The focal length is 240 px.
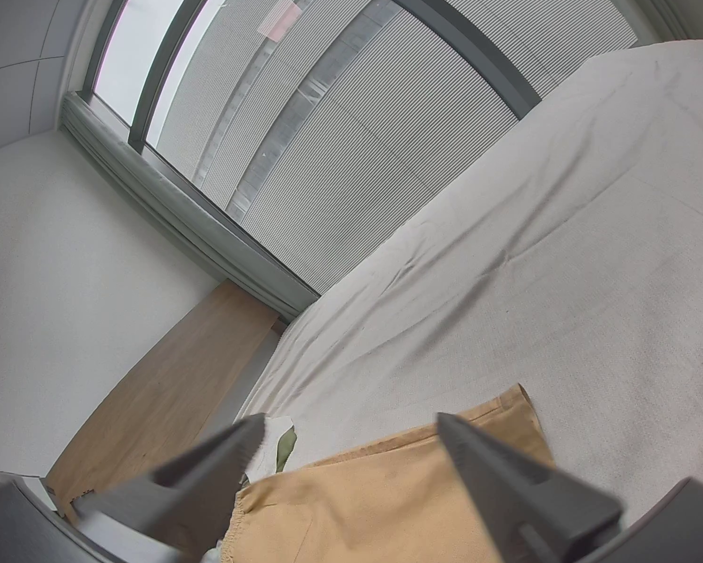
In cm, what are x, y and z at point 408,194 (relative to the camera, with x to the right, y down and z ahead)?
(25.2, -38.4, 103.4)

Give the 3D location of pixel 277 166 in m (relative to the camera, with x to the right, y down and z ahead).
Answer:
(-0.364, -0.570, 1.116)

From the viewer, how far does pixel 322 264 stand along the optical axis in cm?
130.4

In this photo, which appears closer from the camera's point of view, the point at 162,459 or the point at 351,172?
the point at 162,459

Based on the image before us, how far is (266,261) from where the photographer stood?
1.279 m

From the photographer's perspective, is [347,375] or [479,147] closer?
[347,375]

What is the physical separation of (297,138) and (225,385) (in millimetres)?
1179

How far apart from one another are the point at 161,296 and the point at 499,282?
1.443m

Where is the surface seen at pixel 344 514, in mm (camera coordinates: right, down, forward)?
(-7, 248, 196)

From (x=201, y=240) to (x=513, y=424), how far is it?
1.472m

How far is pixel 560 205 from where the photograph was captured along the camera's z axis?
273 mm

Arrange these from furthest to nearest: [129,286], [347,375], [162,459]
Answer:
[129,286] > [162,459] > [347,375]

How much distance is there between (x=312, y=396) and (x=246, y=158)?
117.7cm

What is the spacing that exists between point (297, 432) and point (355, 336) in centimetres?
24.1

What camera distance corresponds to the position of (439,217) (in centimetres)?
66.8

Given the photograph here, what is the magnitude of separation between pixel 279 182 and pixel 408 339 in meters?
1.077

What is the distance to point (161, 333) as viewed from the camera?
983 mm

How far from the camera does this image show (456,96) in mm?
807

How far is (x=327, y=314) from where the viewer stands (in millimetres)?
900

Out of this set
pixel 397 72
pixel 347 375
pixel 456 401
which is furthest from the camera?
pixel 397 72

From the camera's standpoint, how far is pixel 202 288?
1.287m

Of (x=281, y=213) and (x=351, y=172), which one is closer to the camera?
(x=351, y=172)

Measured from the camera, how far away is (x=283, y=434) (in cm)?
43.8
